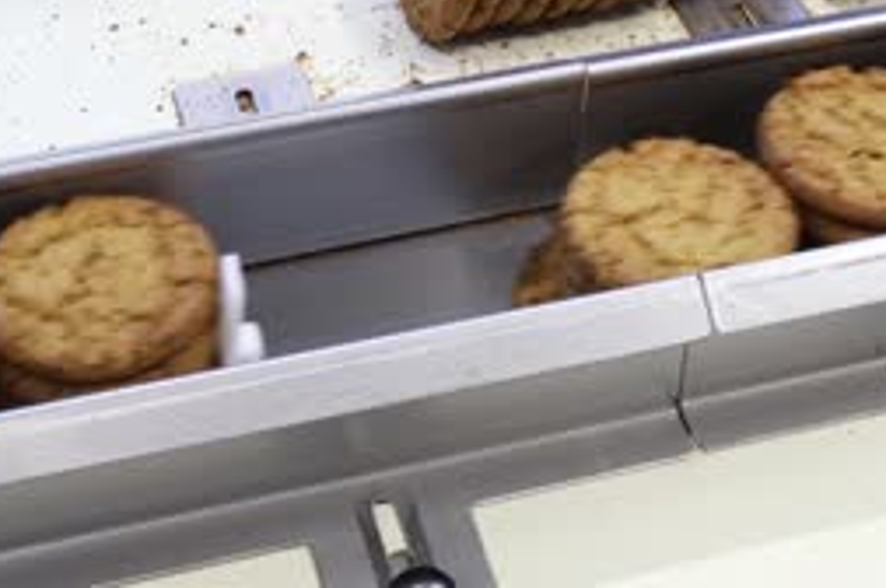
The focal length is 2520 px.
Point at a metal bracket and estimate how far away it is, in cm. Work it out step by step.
Pixel: (243, 96)
Edges: (176, 106), (309, 89)
Span in the image = √((309 − 176)² + (106 − 89)²) = 134 px
Real span ≈ 4.6 cm
Depth = focal length × real span / span in the image = 2520 × 4.6 / 134 = 86.5 cm
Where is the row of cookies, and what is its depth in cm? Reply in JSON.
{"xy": [859, 162], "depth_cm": 75.9}
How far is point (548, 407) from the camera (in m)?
0.734
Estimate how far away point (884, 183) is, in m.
0.752
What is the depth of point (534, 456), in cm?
73.6
